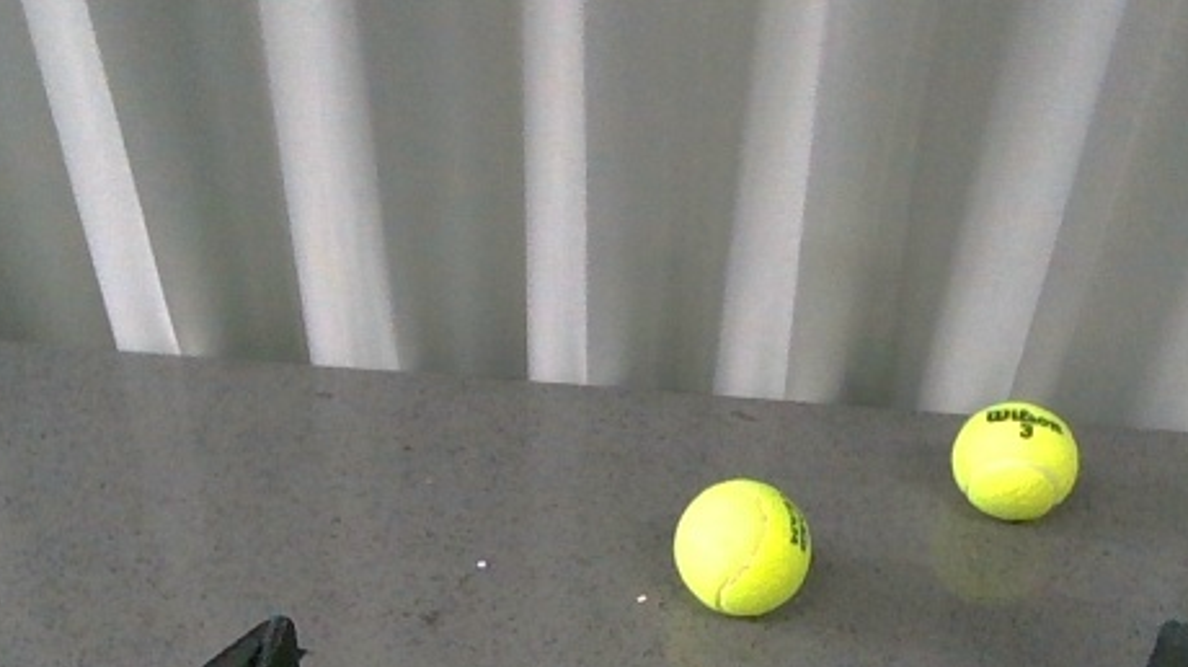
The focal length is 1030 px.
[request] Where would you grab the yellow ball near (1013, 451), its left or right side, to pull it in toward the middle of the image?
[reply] left
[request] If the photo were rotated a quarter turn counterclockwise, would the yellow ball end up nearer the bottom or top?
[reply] top
